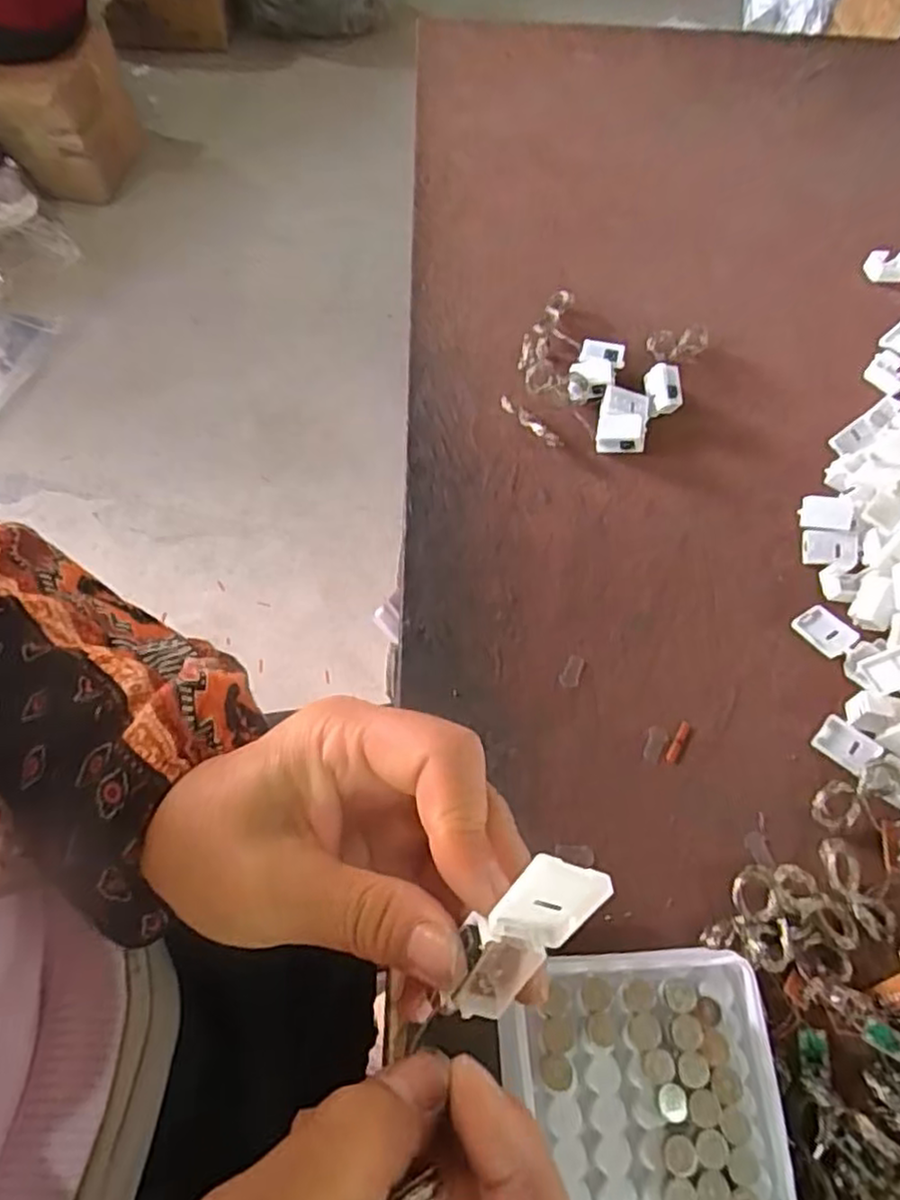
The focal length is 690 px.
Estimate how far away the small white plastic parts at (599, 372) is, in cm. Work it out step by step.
Endpoints: (610, 342), (576, 403)
Physical size ≈ 4.3 cm
Apparent size = √((610 - 576)² + (403 - 342)²) = 70 px
Depth = focal length · physical size / apparent size = 690 · 4.3 / 70 = 42.4 cm
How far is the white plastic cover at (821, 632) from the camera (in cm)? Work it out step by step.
Endpoints: (801, 613), (849, 652)
Physical size ≈ 3.3 cm
Apparent size = √((849 - 801)² + (652 - 613)²) = 62 px
Depth = focal length · physical size / apparent size = 690 · 3.3 / 62 = 36.7 cm
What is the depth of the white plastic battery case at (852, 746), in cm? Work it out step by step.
Endpoints: (819, 728), (872, 764)
Physical size ≈ 3.1 cm
Apparent size = √((872 - 819)² + (764 - 728)²) = 64 px
Depth = focal length · physical size / apparent size = 690 · 3.1 / 64 = 33.4 cm
